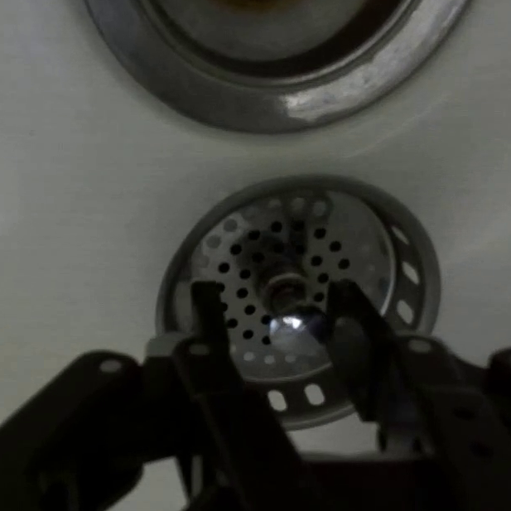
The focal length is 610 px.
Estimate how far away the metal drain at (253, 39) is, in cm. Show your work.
True size ~ 9.8 cm
Edges: (103, 39), (445, 39)
Size in the image = 445 - 103 = 342 px
Depth = focal length * true size / size in the image = 610 * 9.8 / 342 = 17.5 cm
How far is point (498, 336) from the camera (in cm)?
21.6
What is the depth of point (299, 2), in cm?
17.5
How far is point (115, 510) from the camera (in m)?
0.246
